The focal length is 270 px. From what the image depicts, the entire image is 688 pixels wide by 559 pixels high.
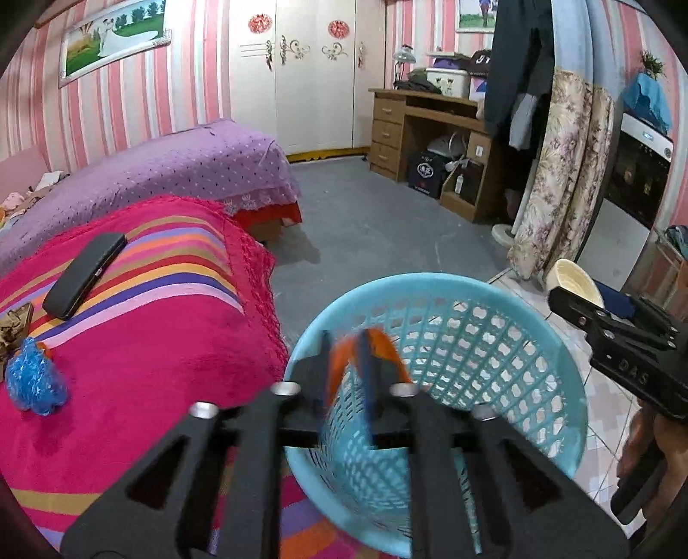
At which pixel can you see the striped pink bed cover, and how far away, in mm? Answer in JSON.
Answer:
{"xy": [151, 344], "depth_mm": 167}

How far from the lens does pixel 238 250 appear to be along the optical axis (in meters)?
0.397

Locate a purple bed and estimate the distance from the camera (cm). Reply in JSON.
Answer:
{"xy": [172, 164], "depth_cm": 76.7}

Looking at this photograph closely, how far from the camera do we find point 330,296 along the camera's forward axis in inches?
37.72

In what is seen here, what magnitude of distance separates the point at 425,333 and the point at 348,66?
2.674 metres

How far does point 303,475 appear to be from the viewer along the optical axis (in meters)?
0.113

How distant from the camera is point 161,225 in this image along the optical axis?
30.5 centimetres

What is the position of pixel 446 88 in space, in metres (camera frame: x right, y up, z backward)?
(0.755, 1.368, -1.512)

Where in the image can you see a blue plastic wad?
(35, 379)

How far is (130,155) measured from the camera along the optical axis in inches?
45.14

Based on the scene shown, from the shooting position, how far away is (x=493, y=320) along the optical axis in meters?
0.250

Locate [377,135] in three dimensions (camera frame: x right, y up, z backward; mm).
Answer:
(276, 1137, -1966)

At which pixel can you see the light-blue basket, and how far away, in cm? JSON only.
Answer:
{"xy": [495, 301], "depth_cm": 24.2}

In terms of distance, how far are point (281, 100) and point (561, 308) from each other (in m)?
2.476

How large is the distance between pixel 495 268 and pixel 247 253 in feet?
3.676

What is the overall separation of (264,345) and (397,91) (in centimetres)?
194.2

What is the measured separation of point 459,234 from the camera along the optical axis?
1.361 metres

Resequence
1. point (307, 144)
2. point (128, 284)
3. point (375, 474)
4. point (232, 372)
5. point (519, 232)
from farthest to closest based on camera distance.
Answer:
point (307, 144)
point (519, 232)
point (375, 474)
point (128, 284)
point (232, 372)

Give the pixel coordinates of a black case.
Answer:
(84, 269)

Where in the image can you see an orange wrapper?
(379, 344)

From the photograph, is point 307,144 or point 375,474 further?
point 307,144

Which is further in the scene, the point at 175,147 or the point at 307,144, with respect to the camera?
the point at 307,144

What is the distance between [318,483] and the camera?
0.109 m
